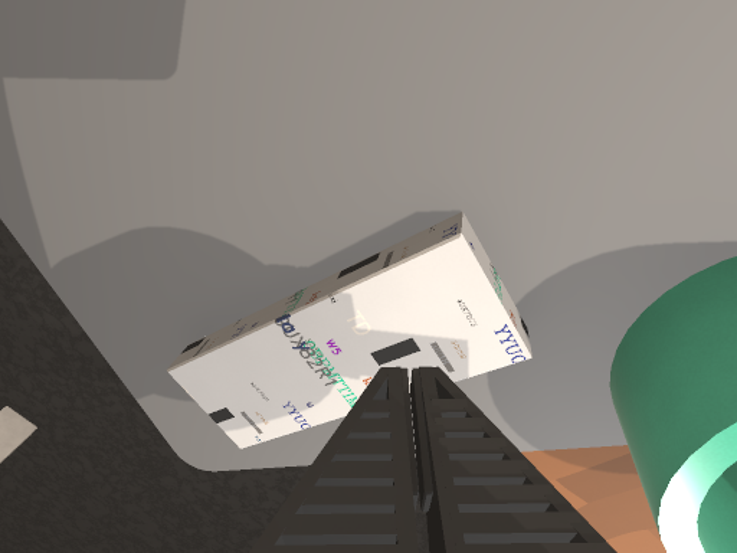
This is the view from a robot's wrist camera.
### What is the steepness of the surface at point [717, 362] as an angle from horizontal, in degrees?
About 90°.

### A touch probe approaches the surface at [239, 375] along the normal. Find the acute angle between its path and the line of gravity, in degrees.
About 0°.

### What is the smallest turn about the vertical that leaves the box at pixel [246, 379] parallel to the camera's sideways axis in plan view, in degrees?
About 33°.

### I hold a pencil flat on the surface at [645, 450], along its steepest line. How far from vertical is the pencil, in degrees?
About 0°.

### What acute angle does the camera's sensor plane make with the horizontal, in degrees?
About 32°.

